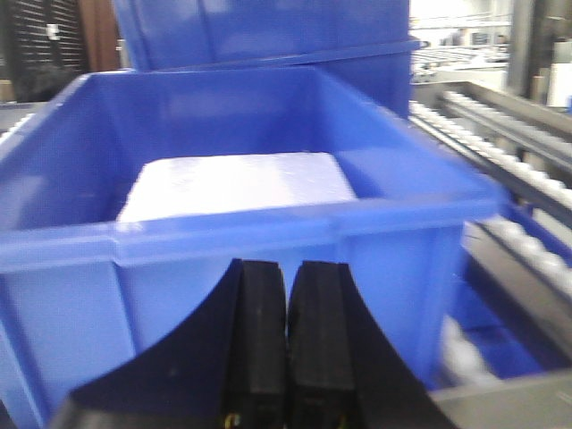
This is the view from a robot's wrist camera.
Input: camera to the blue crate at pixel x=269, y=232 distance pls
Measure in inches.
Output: Its depth is about 9.2 inches.
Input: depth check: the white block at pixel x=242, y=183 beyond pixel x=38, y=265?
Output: yep
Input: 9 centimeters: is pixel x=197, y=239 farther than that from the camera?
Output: yep
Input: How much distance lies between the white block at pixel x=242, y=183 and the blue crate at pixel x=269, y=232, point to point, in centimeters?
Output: About 27.8 centimeters.
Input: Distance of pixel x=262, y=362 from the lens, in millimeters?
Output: Around 81 millimeters.
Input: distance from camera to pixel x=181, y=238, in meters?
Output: Its depth is about 0.230 meters.
